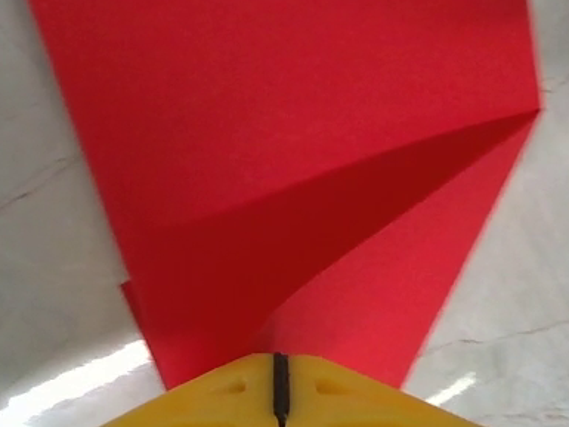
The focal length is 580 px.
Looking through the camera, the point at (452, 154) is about 13.1 centimetres away.
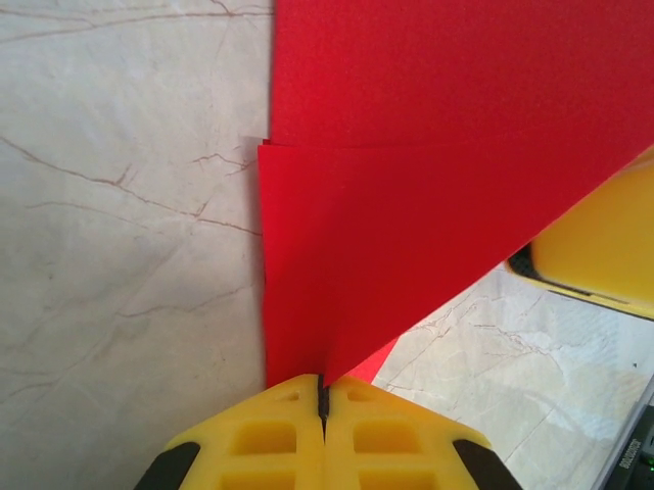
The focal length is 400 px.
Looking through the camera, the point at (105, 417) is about 6.6 centimetres away.
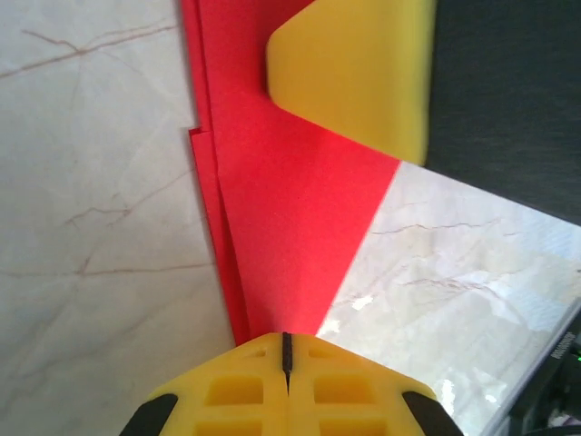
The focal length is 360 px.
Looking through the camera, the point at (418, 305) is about 15.2 centimetres away.
